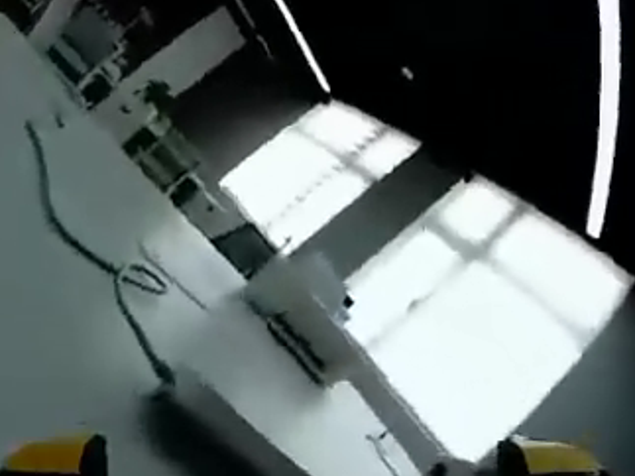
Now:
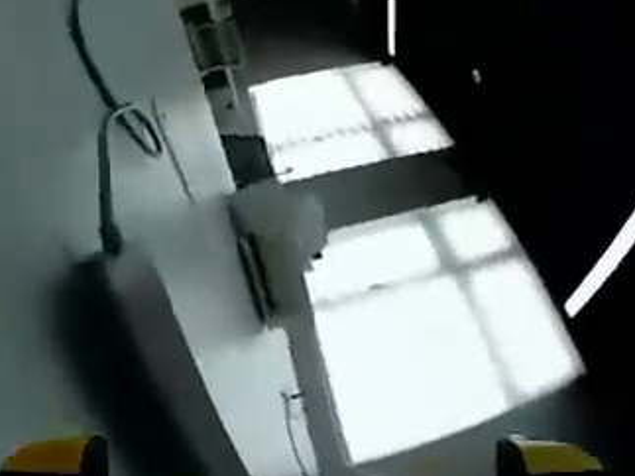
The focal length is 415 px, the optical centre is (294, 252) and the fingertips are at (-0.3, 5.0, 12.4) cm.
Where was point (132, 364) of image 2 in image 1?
[221, 451]
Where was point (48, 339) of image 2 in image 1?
[155, 452]
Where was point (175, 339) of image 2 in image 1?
[245, 427]
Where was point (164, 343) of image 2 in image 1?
[238, 432]
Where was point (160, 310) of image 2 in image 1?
[225, 411]
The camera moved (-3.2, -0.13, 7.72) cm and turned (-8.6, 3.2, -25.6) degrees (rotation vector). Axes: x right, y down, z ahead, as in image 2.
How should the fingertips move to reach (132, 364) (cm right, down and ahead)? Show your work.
In image 1: (221, 451)
Lens distortion: too large to triangulate
Depth ≈ 24.0 cm
Right of the camera ≈ -10.2 cm
Down from the camera ≈ 7.1 cm
From the fingertips = (right, down, depth) - fingertips = (-10.2, 7.1, 24.0) - (-0.3, 5.0, 12.4) = (-9.9, 2.1, 11.6) cm
Between the fingers? no
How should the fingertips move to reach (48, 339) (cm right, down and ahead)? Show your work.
In image 1: (155, 452)
Lens distortion: too large to triangulate
Depth ≈ 15.5 cm
Right of the camera ≈ -10.8 cm
Down from the camera ≈ 3.8 cm
From the fingertips = (right, down, depth) - fingertips = (-10.8, 3.8, 15.5) - (-0.3, 5.0, 12.4) = (-10.5, -1.2, 3.1) cm
Between the fingers? no
